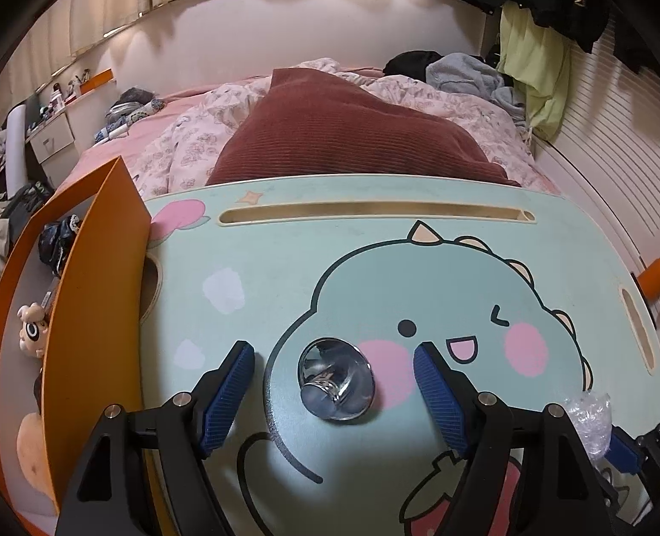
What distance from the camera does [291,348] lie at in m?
0.121

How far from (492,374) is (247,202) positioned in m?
0.201

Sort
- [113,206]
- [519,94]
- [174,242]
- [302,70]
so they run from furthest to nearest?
[519,94] > [302,70] > [174,242] > [113,206]

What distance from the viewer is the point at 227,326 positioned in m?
0.128

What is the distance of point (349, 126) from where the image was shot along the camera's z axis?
215mm

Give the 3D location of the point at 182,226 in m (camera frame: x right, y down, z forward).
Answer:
(-0.115, -0.033, 0.179)

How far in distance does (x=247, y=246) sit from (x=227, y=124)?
0.499 meters

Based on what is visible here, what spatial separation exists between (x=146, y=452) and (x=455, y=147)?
13.06 inches

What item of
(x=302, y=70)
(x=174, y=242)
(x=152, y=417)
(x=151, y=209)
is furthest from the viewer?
(x=302, y=70)

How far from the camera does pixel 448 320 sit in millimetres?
129

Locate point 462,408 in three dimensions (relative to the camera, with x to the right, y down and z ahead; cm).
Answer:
(4.1, 4.3, 6.5)

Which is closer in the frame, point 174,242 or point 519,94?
point 174,242

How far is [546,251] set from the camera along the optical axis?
16.5 centimetres

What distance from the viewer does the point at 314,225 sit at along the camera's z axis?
6.91 inches

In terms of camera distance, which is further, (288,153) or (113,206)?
(288,153)

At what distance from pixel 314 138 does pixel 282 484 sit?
0.249 m

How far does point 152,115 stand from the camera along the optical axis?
816mm

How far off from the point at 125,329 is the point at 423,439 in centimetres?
15.7

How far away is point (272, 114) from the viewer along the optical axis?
0.776 ft

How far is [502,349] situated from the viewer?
116mm

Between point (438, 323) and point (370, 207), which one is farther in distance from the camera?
point (370, 207)

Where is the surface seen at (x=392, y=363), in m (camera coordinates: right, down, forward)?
(0.030, 0.045, 0.116)

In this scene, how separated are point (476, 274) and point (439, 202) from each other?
0.073m
